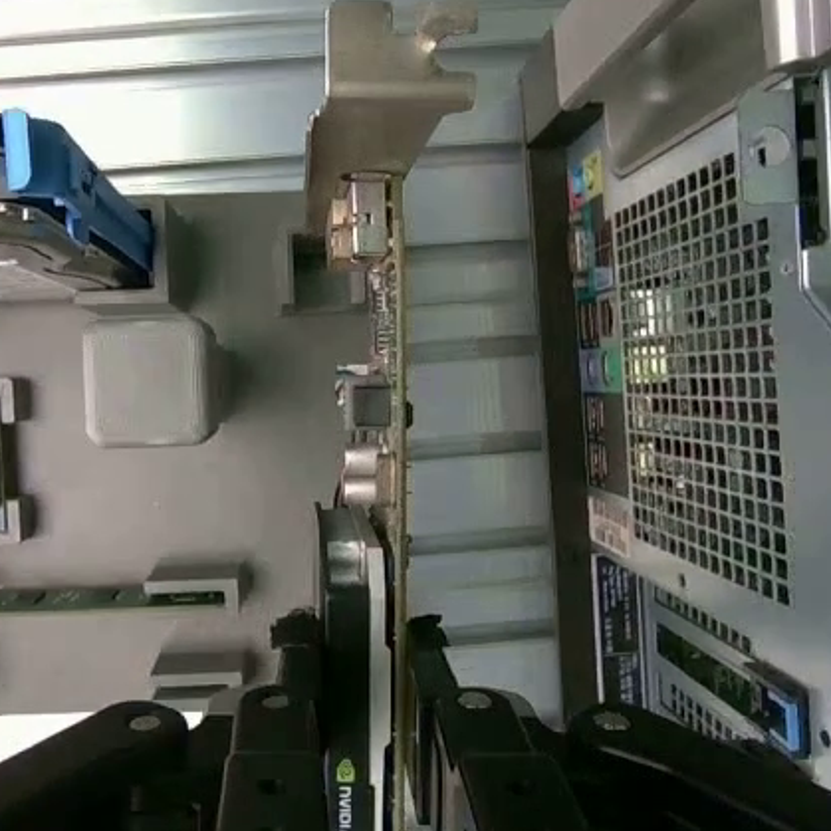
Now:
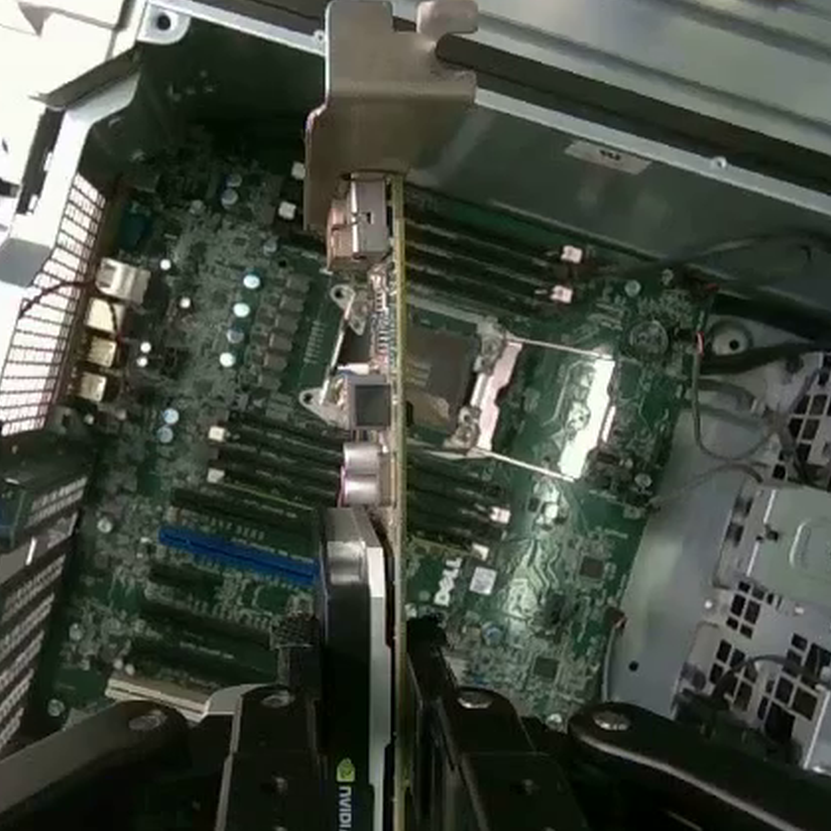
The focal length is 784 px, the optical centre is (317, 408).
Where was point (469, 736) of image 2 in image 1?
on the gripper
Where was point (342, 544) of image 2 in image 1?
moved
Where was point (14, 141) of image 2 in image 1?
[767, 144]
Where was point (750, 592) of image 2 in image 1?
out of view
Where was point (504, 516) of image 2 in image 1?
out of view
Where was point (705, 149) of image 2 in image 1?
out of view
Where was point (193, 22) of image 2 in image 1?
out of view
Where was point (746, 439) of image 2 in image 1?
out of view
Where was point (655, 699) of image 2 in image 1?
out of view
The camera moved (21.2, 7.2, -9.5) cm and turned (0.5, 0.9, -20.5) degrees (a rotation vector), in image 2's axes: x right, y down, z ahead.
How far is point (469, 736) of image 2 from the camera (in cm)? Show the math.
Match in image 1: it moves with the camera, so can't triangulate
Estimated depth ≈ 9.8 cm
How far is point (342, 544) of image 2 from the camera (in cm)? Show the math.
Match in image 1: it moved, so can't triangulate
Estimated depth ≈ 14.5 cm
